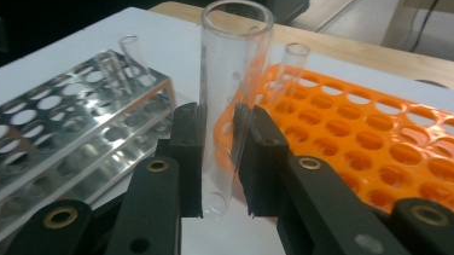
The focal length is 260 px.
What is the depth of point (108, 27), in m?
0.511
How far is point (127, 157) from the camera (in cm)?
24.6
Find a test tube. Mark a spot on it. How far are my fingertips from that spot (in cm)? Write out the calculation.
Where the fingertips would meet: pixel (219, 143), depth ~ 11.2 cm
Test tube: pixel (128, 42), depth ~ 20.8 cm
Ahead = object depth - fingertip depth = 20.8 - 11.2 = 9.6 cm
Right of the fingertips ~ -6.4 cm
Down from the fingertips ~ -7.4 cm
Straight-line distance = sqrt(ahead**2 + right**2 + down**2) = sqrt(9.6**2 + (-6.4)**2 + (-7.4)**2) = 13.7 cm
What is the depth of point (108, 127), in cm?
22.7
